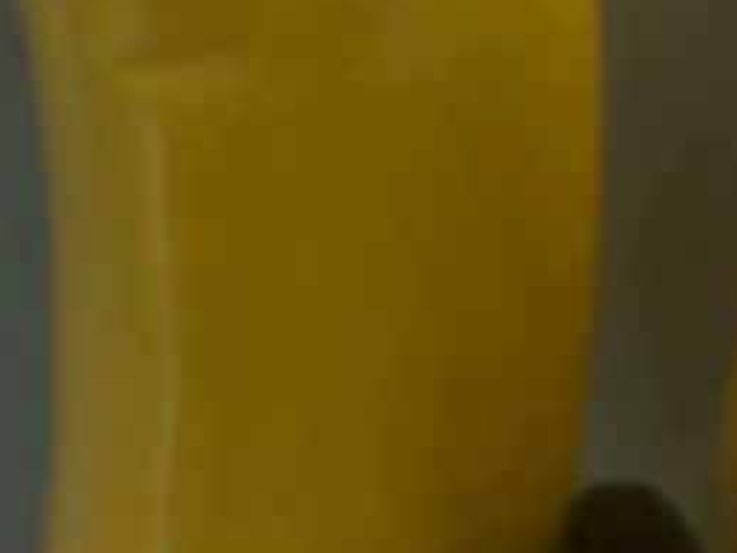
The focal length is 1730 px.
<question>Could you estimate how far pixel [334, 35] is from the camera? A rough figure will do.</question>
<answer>93 mm</answer>
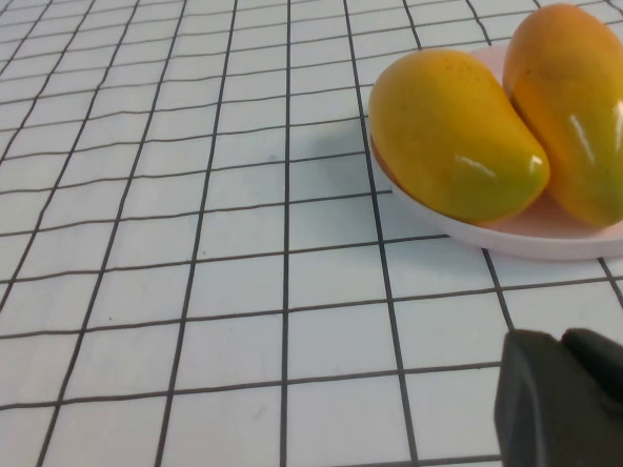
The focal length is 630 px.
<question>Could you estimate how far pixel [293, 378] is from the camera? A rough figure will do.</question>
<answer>264 mm</answer>
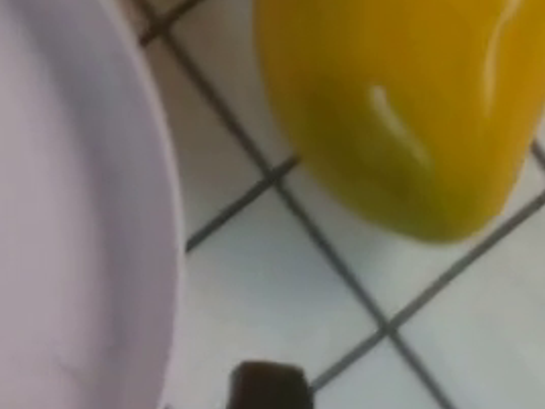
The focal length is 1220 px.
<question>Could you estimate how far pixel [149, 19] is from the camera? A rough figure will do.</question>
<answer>259 mm</answer>
